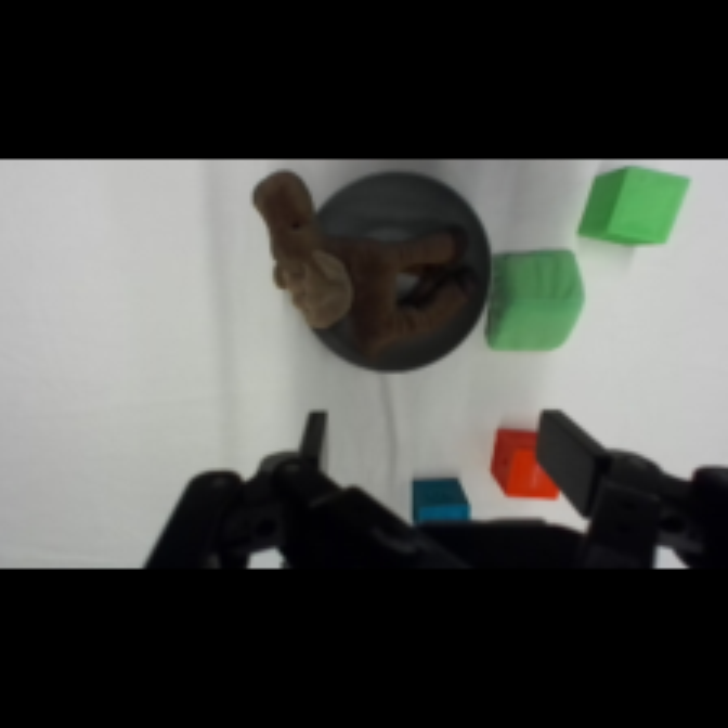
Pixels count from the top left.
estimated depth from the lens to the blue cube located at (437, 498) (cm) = 43
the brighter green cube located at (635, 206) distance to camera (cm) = 35
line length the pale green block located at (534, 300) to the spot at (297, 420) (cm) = 28
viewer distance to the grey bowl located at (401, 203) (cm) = 37
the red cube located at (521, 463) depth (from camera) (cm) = 41
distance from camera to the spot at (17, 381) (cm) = 44
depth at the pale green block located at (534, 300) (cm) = 38
